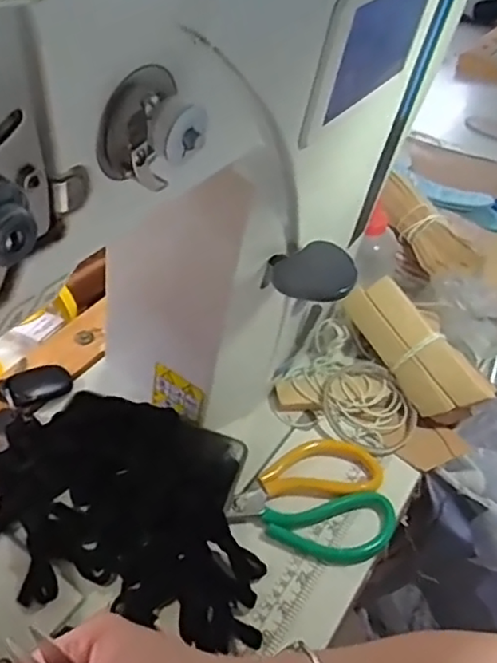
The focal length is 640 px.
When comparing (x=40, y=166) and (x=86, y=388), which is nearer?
(x=40, y=166)

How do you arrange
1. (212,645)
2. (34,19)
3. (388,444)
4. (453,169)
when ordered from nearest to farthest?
(34,19), (212,645), (388,444), (453,169)

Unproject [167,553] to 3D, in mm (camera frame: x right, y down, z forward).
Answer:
(-57, 159, 460)

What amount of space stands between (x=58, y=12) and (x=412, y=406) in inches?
18.46

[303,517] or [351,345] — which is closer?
[303,517]

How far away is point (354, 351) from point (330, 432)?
0.298 feet

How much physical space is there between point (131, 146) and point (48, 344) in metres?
0.422

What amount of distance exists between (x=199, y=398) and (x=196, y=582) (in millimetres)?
137

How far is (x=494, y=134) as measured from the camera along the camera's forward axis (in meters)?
0.965

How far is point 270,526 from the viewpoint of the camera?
48.9 cm

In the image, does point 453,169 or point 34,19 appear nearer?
point 34,19

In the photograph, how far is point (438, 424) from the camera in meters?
0.568

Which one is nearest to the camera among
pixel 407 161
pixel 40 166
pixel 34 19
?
pixel 34 19

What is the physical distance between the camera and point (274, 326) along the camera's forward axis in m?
0.494

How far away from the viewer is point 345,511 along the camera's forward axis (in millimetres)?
511

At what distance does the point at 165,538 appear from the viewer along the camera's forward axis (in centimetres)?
46.2

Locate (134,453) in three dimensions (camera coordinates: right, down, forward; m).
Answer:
(-0.084, 0.090, 0.471)

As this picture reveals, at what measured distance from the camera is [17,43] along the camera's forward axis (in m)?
0.163

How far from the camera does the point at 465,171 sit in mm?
944

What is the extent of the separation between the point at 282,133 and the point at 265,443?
31.1 cm

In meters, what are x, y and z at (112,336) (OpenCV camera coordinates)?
(-0.115, 0.004, 0.539)

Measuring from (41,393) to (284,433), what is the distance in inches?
8.28

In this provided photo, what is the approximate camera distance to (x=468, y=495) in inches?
21.75
